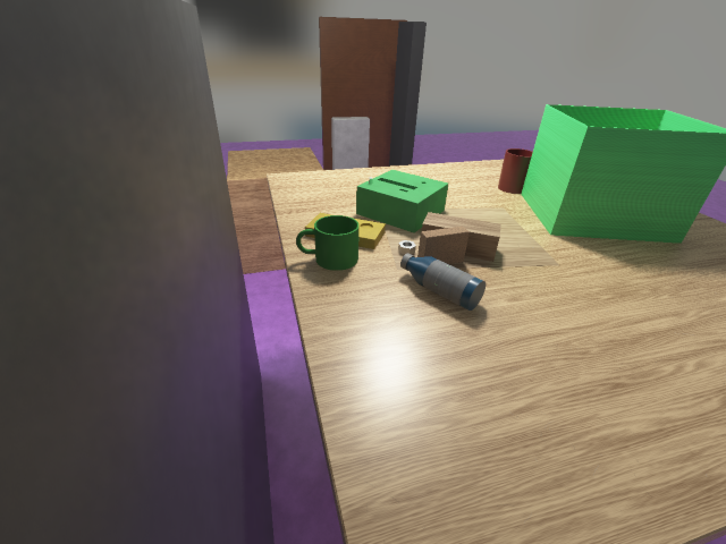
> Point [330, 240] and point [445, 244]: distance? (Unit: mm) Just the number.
221
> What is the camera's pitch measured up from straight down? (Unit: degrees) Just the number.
57
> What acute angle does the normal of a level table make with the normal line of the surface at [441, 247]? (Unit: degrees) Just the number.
90
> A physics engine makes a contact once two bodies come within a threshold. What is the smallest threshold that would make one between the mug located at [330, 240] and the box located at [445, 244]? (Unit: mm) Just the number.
119
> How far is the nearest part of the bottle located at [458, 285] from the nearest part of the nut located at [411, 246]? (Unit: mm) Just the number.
55
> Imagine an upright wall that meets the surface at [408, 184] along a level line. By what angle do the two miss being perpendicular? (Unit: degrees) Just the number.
1
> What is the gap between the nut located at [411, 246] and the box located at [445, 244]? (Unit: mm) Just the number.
28
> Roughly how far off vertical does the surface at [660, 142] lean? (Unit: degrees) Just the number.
0
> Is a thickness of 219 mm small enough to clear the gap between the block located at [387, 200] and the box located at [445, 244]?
Nope.
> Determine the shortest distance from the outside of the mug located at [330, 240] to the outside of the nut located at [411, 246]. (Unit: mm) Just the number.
91
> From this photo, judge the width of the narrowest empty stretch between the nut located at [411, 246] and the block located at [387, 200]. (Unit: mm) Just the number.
72
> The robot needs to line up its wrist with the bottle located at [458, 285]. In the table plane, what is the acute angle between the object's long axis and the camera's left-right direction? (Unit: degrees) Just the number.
44
